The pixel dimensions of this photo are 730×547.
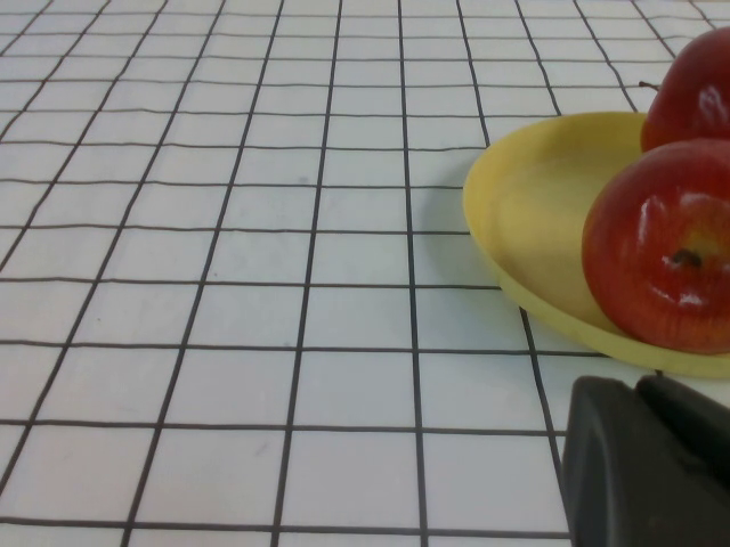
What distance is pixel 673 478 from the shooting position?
0.08 meters

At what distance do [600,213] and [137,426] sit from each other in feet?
0.64

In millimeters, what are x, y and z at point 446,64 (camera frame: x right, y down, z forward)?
(61, -155, 489)

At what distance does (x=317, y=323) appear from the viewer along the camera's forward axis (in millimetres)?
301

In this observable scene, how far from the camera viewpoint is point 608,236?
0.26 metres

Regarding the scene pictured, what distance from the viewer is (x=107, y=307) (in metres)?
0.31

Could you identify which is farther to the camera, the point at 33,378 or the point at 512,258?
the point at 512,258

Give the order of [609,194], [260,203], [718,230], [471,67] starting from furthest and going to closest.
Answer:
[471,67], [260,203], [609,194], [718,230]

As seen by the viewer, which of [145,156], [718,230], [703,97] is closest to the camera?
[718,230]

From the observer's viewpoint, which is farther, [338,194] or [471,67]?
[471,67]

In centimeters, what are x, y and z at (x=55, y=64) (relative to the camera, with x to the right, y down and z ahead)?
(-22.0, -15.8, 50.0)

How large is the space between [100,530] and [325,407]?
0.09 meters

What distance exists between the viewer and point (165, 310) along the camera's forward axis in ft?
1.01

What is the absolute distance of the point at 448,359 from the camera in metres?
0.28

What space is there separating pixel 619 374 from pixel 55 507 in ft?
0.70

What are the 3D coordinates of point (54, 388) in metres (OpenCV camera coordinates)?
(-0.122, 0.042, 0.277)

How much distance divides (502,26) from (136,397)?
408 mm

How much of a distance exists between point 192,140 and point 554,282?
233 mm

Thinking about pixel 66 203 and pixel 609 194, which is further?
pixel 66 203

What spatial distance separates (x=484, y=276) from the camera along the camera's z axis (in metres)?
0.32

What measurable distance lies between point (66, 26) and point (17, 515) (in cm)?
44.1

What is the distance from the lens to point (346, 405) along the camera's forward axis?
0.27m

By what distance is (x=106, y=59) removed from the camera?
50.3 cm
